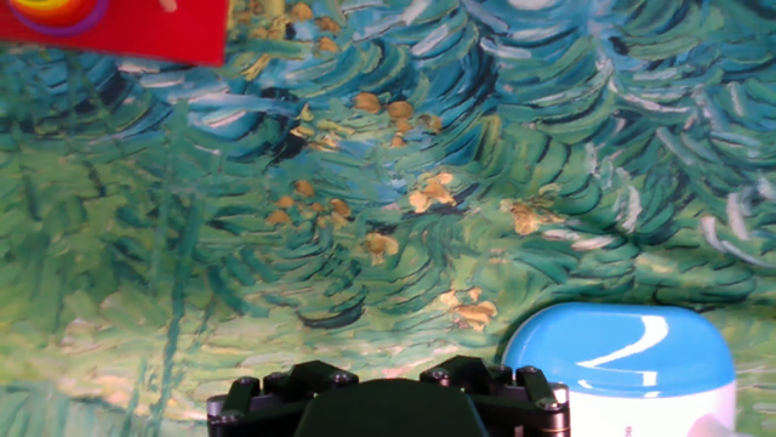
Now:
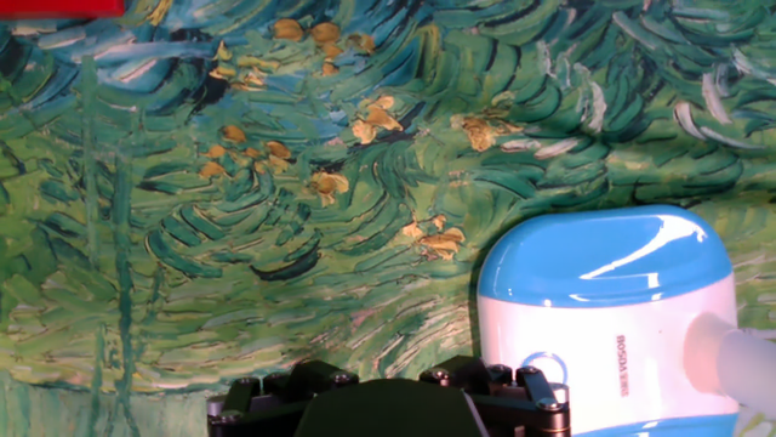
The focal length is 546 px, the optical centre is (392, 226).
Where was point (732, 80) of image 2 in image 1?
[755, 202]
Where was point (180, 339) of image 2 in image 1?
[218, 372]
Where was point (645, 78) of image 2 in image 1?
[678, 189]
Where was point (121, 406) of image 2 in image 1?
[151, 430]
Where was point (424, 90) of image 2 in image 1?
[480, 172]
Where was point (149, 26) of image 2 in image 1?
[243, 80]
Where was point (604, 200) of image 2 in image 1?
[628, 296]
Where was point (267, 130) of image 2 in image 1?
[333, 188]
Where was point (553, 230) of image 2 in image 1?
[581, 318]
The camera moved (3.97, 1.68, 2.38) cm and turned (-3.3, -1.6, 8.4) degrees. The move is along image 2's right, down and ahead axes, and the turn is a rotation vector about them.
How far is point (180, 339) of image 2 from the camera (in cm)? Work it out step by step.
Match in image 1: (218, 372)
Lens distortion: small
Corrected for the turn = (218, 372) rotated by (3.3, 1.6, -8.4) degrees = (257, 360)
Parallax in x = 257 − 180 = 77 px
Pixels from centre = 257 − 392 = -135 px
Depth = (focal length × move right − pixels from centre × move ahead) ÷ parallax = (546 × 3.97 − (-135) × 2.38) ÷ 77 = (2167.62 − (-321.3)) ÷ 77 = 2488.92 ÷ 77 = 32.3 cm
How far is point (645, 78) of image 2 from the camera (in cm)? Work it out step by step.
Match in image 1: (678, 189)
Lens distortion: small
Corrected for the turn = (678, 189) rotated by (3.3, 1.6, -8.4) degrees = (689, 113)
Parallax in x = 689 − 645 = 44 px
Pixels from centre = 689 − 392 = 297 px
Depth = (focal length × move right − pixels from centre × move ahead) ÷ parallax = (546 × 3.97 − 297 × 2.38) ÷ 44 = (2167.62 − 706.86) ÷ 44 = 1460.76 ÷ 44 = 33.2 cm
